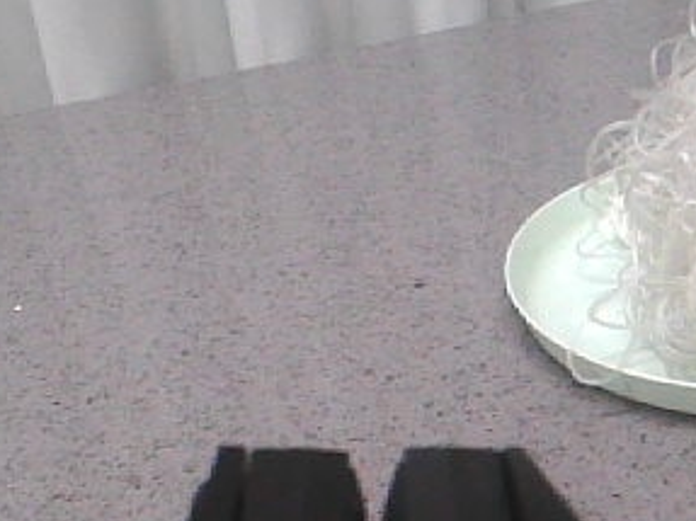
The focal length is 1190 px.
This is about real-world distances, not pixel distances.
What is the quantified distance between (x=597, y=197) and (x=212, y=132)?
0.930 ft

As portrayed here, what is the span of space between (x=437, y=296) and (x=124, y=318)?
0.144 metres

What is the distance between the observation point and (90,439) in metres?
0.466

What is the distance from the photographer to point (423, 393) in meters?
0.458

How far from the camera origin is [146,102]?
0.801 meters

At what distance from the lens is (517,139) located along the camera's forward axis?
65.4 centimetres

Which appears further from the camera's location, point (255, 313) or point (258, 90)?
point (258, 90)

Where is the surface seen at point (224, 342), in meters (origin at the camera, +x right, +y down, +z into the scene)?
(-0.053, 0.035, 0.513)

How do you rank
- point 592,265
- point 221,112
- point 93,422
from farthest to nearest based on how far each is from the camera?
point 221,112 → point 592,265 → point 93,422

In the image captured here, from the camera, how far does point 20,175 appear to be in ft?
2.368

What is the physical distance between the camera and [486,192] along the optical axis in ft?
1.976

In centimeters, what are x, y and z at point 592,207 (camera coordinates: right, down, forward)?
(11.2, -2.4, 54.0)

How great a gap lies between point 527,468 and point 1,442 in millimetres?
400

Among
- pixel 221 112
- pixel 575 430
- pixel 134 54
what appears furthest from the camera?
pixel 134 54

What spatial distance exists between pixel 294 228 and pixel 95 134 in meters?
0.221

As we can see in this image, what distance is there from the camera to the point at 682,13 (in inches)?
31.28

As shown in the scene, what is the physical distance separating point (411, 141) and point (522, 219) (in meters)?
0.124

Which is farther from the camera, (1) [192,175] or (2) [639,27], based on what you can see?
(2) [639,27]

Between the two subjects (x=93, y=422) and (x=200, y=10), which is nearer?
(x=93, y=422)

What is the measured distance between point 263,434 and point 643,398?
0.141 meters

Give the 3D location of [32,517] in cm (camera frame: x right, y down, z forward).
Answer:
(-11.2, 9.2, 43.0)

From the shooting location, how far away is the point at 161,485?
43.3 cm

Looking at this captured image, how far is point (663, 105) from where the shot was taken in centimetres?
46.1
